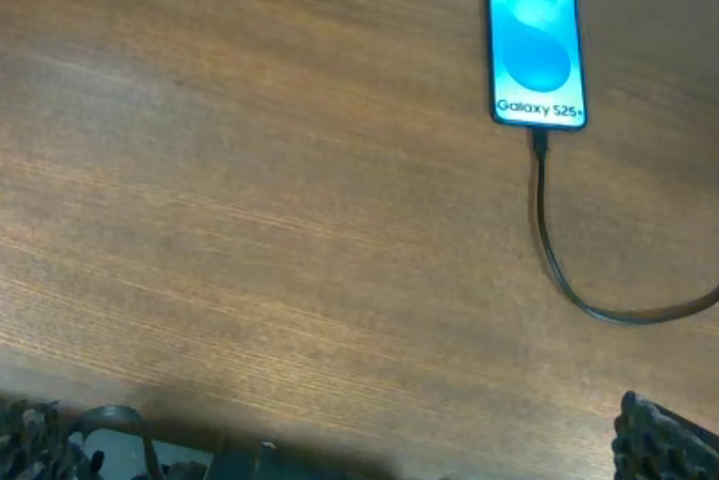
Tell me how the hand must move, in its own frame, to be at the phone at <534, 33>. right: 14.6 centimetres, up: 1.1 centimetres, forward: 40.8 centimetres
